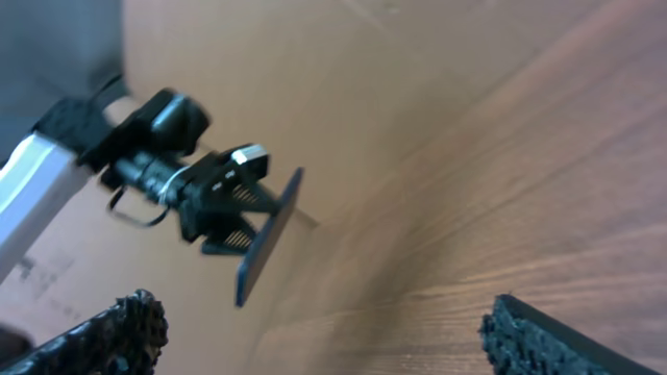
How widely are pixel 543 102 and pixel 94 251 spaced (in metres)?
1.061

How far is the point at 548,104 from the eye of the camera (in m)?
0.425

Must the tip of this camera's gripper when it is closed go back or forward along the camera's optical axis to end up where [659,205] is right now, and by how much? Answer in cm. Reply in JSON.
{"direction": "forward", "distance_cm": 14.8}

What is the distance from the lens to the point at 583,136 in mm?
344

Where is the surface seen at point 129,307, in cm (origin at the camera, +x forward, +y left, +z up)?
(8.0, 4.8, -2.9)

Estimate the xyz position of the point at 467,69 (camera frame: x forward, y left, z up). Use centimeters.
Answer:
(59.2, -24.2, 20.6)

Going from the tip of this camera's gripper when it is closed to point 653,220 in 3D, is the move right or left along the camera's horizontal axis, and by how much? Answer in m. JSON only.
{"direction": "right", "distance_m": 0.232}

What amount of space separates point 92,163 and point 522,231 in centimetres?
46.4

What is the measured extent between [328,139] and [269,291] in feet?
1.734

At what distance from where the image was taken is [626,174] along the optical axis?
0.915ft

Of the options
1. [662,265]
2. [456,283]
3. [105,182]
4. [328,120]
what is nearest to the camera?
[662,265]

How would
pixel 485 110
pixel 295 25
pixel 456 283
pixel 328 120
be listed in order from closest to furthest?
pixel 456 283
pixel 485 110
pixel 295 25
pixel 328 120

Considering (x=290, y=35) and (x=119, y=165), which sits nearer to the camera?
(x=119, y=165)

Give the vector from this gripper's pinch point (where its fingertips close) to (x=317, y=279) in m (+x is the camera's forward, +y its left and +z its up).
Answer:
(0.711, 0.031, -0.188)

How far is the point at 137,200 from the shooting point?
1.014 metres

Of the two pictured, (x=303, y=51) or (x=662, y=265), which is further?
(x=303, y=51)

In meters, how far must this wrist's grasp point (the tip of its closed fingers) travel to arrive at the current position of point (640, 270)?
0.253

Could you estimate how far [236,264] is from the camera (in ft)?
3.455

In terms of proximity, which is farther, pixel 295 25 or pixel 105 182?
pixel 295 25

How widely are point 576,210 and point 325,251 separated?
2.103ft

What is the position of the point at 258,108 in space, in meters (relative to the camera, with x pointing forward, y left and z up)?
(0.876, 0.185, 0.200)

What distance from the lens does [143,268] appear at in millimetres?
933

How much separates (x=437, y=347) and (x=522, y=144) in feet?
0.878

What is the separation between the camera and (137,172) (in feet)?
1.230

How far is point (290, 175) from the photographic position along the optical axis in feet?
3.370

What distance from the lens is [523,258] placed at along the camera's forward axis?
319 millimetres

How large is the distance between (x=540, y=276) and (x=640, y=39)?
28.5 cm
